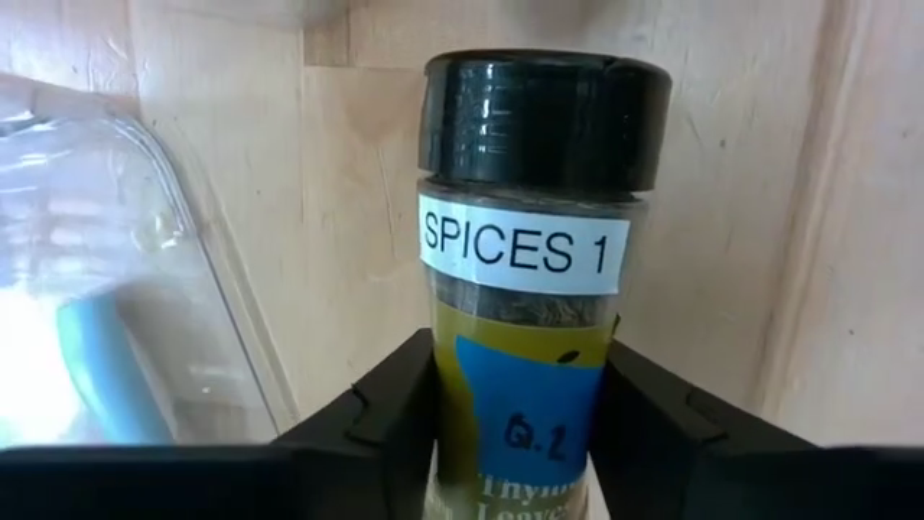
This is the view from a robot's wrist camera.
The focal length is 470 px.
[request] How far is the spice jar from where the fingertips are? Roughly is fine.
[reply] roughly 61 millimetres
